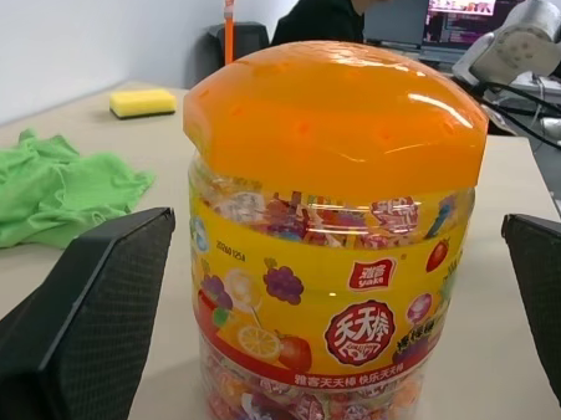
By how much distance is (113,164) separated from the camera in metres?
0.561

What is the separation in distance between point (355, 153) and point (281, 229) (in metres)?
0.041

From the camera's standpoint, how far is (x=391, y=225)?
7.20 inches

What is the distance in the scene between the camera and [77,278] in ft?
0.225

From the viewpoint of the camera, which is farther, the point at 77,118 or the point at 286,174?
the point at 77,118

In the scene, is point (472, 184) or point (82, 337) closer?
point (82, 337)

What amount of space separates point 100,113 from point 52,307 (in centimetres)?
79.8

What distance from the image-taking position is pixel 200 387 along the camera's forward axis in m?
0.299

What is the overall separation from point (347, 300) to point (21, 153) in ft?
1.685

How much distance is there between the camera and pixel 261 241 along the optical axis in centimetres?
19.1

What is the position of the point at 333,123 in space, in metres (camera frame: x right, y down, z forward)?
(0.019, -0.031, 0.171)

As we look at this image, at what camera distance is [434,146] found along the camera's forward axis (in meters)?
0.175

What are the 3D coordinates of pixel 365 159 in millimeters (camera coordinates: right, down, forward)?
(29, -18, 169)

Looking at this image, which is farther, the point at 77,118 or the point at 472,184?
the point at 77,118

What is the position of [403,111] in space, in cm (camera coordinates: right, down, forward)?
(4.4, -3.6, 17.4)

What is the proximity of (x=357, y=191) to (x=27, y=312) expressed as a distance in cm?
12.6

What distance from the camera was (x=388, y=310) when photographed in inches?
7.95

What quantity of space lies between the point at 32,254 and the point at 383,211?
0.346m

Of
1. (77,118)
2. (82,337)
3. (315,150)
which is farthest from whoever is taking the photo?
(77,118)

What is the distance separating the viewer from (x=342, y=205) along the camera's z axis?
17.7 centimetres

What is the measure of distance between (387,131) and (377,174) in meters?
0.016

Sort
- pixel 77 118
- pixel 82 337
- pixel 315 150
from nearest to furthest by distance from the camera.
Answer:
pixel 82 337 < pixel 315 150 < pixel 77 118

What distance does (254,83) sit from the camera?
0.195 meters
